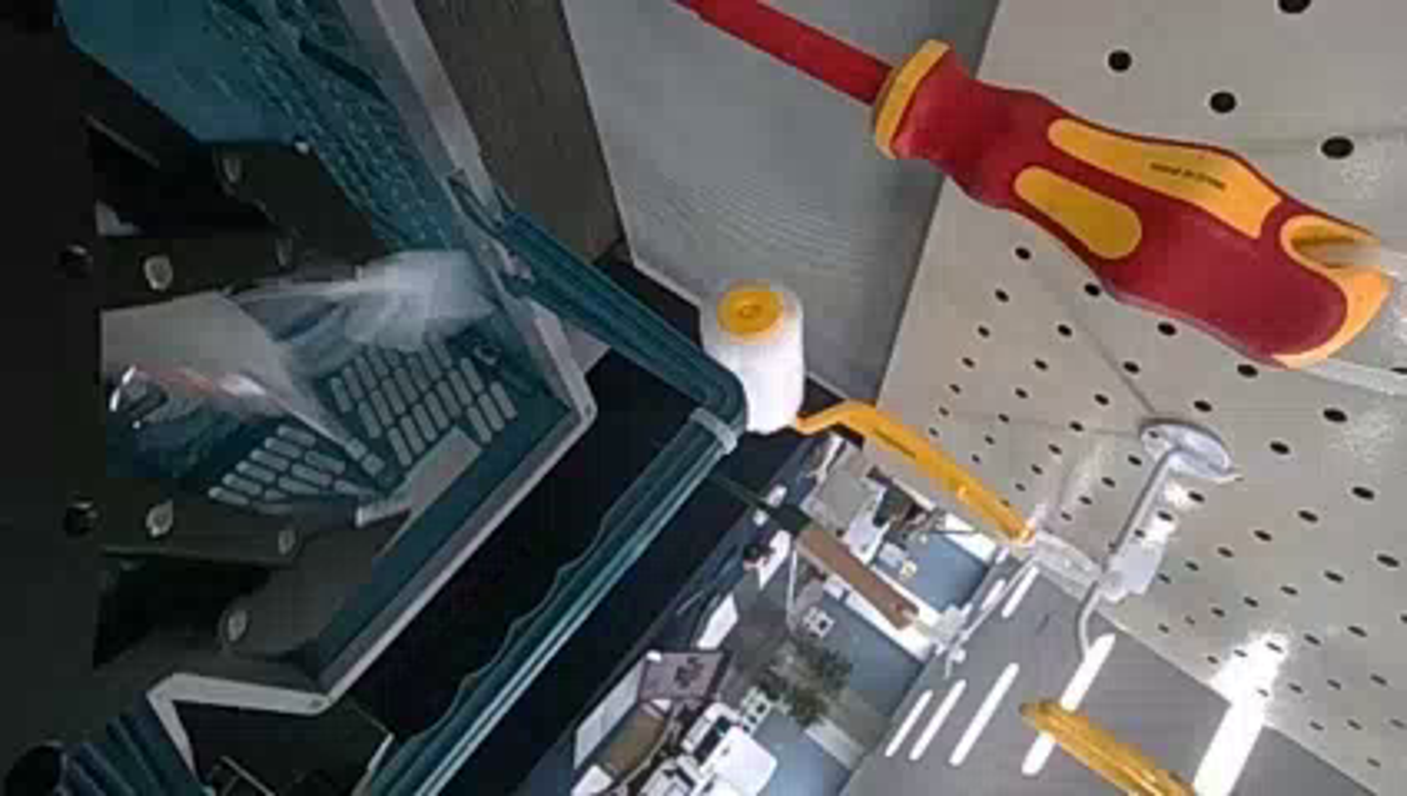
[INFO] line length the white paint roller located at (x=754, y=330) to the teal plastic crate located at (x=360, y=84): 0.163m
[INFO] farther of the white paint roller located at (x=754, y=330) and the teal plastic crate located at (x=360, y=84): the white paint roller
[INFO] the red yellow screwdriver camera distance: 0.129m
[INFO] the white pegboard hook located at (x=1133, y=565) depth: 0.276m
